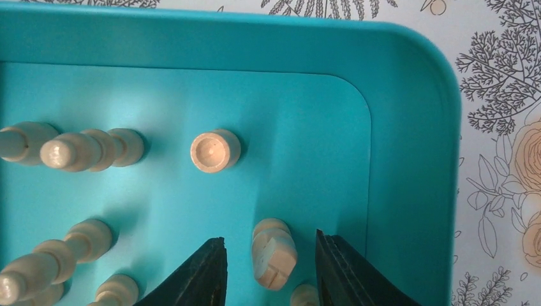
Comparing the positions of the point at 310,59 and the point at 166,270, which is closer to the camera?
the point at 310,59

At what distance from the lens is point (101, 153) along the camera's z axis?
0.09 meters

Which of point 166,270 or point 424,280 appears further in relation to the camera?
point 166,270

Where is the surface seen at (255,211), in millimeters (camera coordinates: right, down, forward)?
(-7, 25, 121)

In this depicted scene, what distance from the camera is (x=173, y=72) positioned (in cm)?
11.5

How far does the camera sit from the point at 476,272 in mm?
130

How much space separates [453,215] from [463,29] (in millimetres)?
102

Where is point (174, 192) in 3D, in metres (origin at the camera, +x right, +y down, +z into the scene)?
(-0.042, 0.016, 0.119)

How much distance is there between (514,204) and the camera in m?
0.13

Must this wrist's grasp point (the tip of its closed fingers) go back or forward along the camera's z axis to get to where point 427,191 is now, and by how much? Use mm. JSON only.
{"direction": "back", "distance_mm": 19}

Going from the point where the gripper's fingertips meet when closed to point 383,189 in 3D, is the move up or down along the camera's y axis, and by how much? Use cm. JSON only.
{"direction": "up", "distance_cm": 2.0}

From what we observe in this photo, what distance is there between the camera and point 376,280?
62 millimetres

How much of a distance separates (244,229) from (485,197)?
0.11 m

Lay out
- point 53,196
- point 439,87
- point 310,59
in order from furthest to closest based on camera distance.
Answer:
point 53,196 → point 310,59 → point 439,87

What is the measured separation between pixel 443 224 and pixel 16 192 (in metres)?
0.16

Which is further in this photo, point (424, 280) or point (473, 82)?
point (473, 82)

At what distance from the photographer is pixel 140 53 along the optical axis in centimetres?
9.2

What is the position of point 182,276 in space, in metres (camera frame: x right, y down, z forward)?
(-0.021, 0.029, 0.065)

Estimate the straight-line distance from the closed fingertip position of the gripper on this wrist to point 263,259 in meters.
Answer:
0.007

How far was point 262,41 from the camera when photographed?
0.08m

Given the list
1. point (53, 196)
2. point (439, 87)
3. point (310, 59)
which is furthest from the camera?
point (53, 196)

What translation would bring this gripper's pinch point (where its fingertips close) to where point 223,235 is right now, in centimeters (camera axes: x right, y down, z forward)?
(-2.3, 0.1, 2.5)

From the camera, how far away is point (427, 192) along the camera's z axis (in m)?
0.08

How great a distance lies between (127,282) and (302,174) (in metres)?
0.09

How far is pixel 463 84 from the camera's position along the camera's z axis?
125mm

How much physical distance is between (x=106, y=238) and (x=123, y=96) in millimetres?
61

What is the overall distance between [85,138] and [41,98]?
0.05 m
